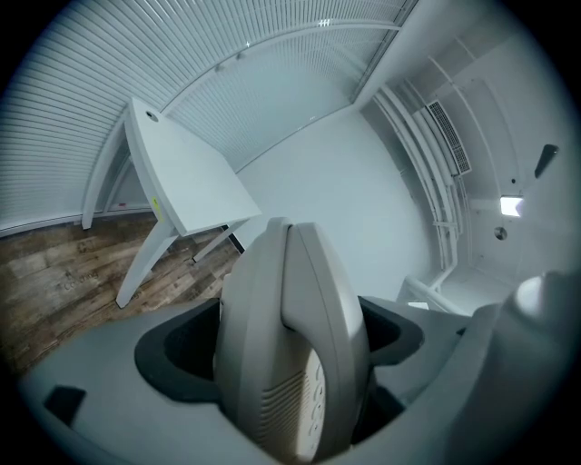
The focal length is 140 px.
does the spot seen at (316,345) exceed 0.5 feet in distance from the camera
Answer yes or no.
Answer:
No
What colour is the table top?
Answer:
White
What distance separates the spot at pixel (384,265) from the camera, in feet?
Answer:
It's about 6.1 feet away.
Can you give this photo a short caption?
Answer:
Fisheye view of a nearly empty room with a table
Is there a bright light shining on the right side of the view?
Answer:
Yes, a small bright light is glowing on the right side.
